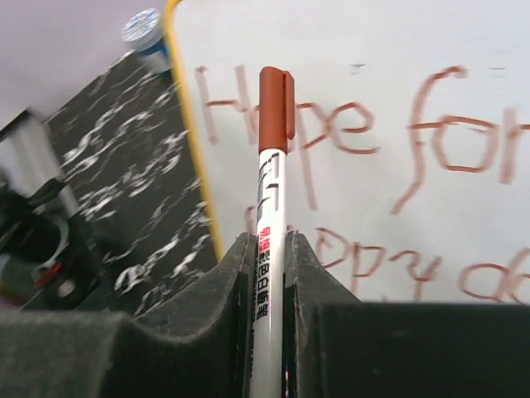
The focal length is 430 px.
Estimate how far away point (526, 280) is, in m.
0.239
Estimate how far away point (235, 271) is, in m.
0.107
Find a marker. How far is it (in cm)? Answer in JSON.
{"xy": [274, 79], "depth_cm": 17.2}
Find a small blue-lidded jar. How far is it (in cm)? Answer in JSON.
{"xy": [141, 35], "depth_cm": 58.9}
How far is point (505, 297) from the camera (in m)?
0.250
